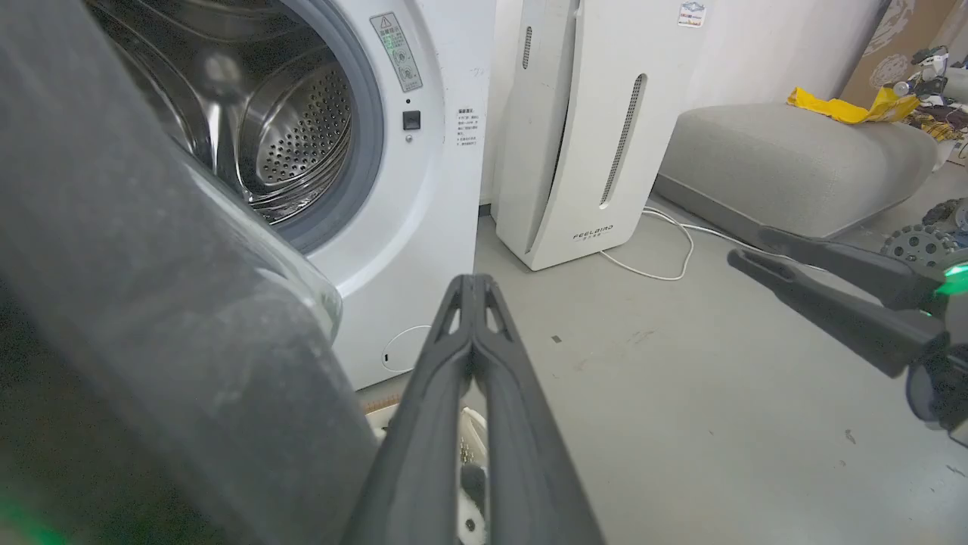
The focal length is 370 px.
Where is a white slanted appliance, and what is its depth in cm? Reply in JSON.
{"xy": [606, 51], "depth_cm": 68.5}
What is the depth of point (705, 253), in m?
1.192
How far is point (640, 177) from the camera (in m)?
0.966
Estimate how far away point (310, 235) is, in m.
0.472
